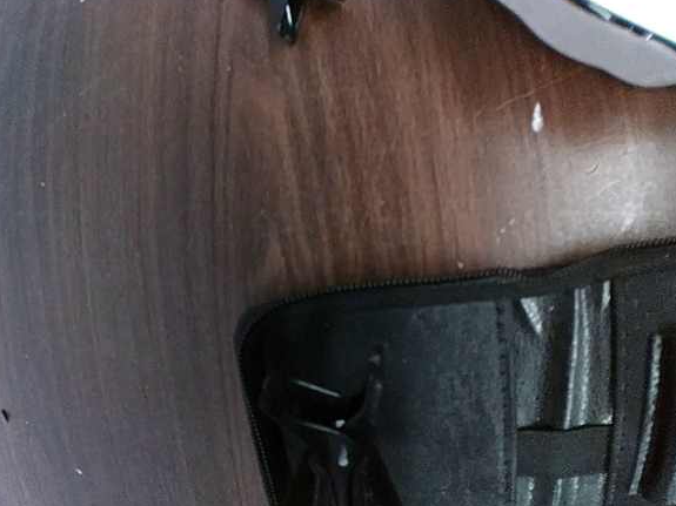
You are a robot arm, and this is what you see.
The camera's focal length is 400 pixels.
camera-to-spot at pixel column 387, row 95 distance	12.0 cm.
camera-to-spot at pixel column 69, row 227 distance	15.9 cm.
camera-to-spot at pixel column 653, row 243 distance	9.2 cm.
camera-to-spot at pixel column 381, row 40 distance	12.0 cm.
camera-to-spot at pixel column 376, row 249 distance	12.2 cm.
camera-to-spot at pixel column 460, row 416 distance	10.8 cm.
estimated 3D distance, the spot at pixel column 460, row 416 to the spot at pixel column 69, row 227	18.2 cm.
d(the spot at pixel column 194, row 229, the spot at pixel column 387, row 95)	8.3 cm.
